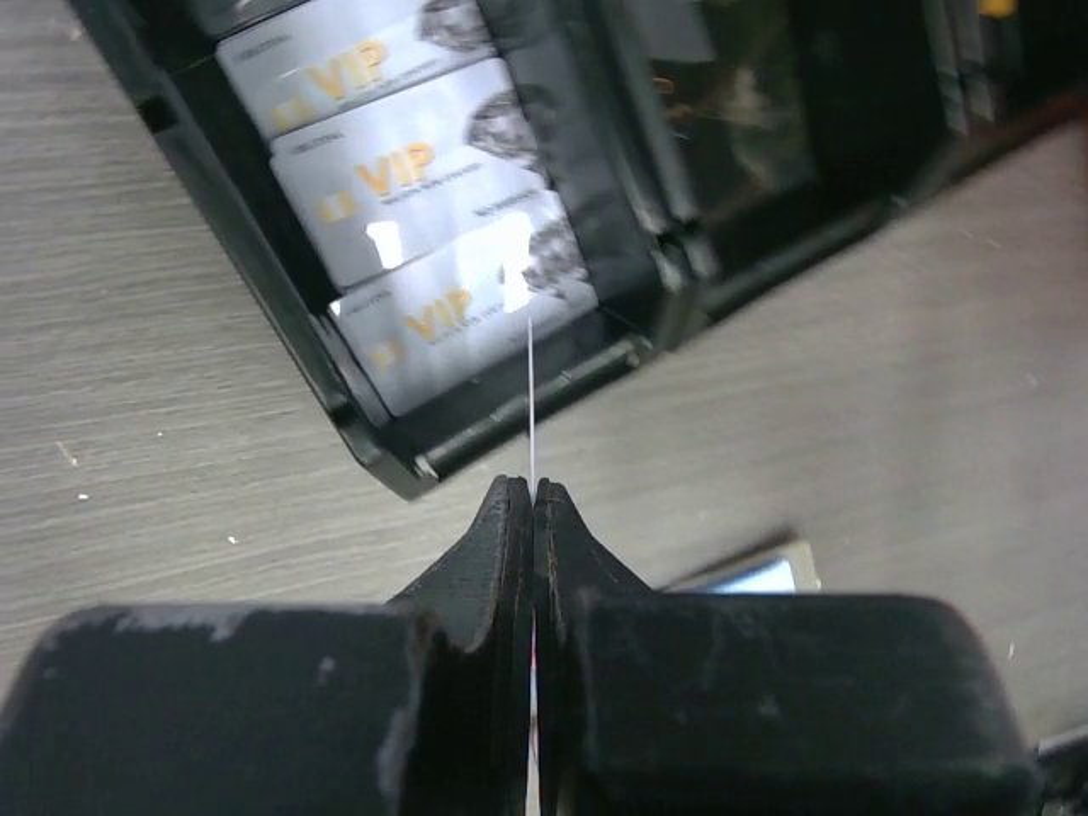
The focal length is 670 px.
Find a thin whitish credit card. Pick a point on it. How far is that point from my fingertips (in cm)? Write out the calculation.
Where the fingertips would meet: at (530, 493), depth ≈ 14.9 cm
Thin whitish credit card: at (410, 170), depth ≈ 23.8 cm
Ahead = object depth − fingertip depth = 23.8 − 14.9 = 8.9 cm
Right of the fingertips ≈ -4.5 cm
Down from the fingertips ≈ -10.4 cm
Distance = √(ahead² + right² + down²) = √(8.9² + (-4.5)² + (-10.4)²) = 14.4 cm
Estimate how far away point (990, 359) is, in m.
0.369
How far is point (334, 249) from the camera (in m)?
0.237
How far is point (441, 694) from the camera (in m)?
0.042
